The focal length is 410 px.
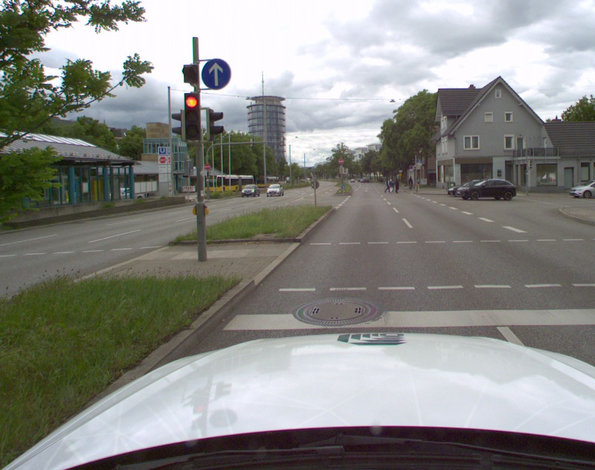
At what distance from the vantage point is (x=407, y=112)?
5732 centimetres

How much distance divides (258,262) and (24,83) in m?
4.42

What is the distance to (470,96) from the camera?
43.4m

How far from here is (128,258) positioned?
30.6 ft

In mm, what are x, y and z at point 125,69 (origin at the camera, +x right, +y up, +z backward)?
(-1568, 1537, -3956)

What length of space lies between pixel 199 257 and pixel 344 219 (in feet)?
25.2

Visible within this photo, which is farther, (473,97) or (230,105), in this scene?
(473,97)

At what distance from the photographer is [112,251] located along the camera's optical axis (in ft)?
34.1

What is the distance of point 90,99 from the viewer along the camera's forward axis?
12.4ft

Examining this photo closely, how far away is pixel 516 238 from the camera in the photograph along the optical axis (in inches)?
378

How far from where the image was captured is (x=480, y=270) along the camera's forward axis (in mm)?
6456

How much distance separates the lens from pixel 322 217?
15.2 meters

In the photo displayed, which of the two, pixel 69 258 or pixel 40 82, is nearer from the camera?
pixel 40 82

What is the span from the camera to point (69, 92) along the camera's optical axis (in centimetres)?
443

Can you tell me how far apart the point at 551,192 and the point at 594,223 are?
1108 inches

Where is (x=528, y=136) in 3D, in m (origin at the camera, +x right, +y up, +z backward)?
(24.55, 10.16, -38.97)

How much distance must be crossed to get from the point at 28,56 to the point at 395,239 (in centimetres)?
828

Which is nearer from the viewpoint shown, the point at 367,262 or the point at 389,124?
the point at 367,262

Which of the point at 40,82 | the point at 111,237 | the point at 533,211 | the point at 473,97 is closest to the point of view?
the point at 40,82

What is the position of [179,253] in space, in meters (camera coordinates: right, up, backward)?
(-2.41, -0.33, -9.39)

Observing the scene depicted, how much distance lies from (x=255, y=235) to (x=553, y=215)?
12247 mm

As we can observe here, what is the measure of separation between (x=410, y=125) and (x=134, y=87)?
189 feet

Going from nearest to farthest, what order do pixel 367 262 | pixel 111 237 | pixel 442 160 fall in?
1. pixel 367 262
2. pixel 111 237
3. pixel 442 160
